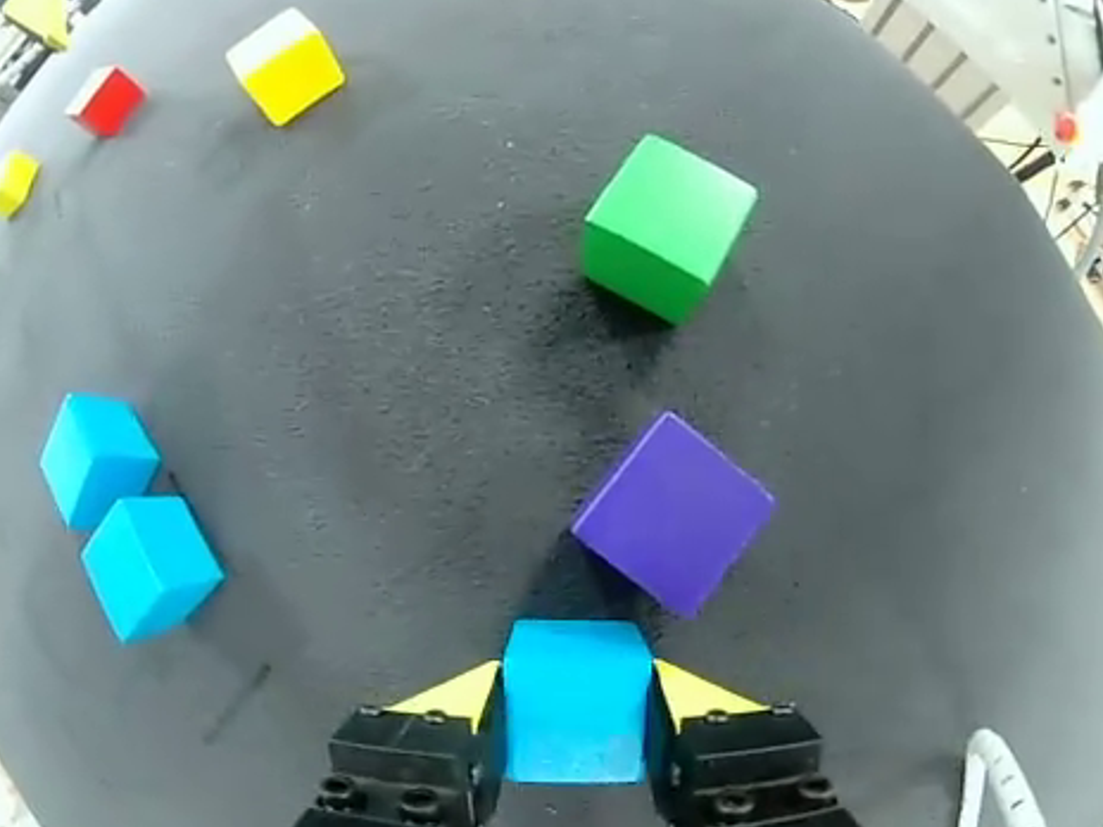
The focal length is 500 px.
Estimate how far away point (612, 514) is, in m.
0.09
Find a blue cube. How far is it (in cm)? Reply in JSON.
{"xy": [574, 699], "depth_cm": 9.5}
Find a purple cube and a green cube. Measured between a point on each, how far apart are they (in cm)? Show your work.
Purple cube: pixel (673, 516), depth ~ 9.4 cm
Green cube: pixel (669, 224), depth ~ 9.5 cm
Offset across the image ~ 6.1 cm
Depth offset = 9.5 - 9.4 = 0.1 cm
Straight-line distance = sqrt(offset across the image**2 + depth offset**2) = sqrt(6.1**2 + 0.1**2) = 6.1 cm
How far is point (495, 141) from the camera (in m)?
0.12
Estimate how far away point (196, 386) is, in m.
0.12
